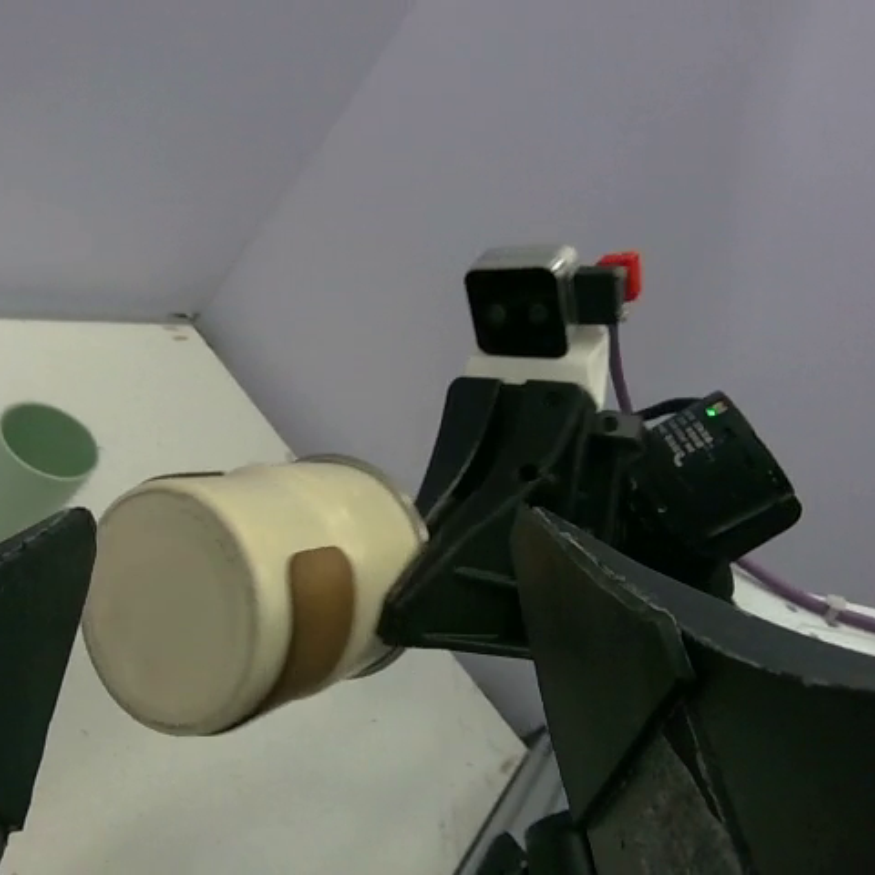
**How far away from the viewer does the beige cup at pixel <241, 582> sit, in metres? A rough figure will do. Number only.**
0.16

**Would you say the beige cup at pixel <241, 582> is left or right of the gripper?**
left

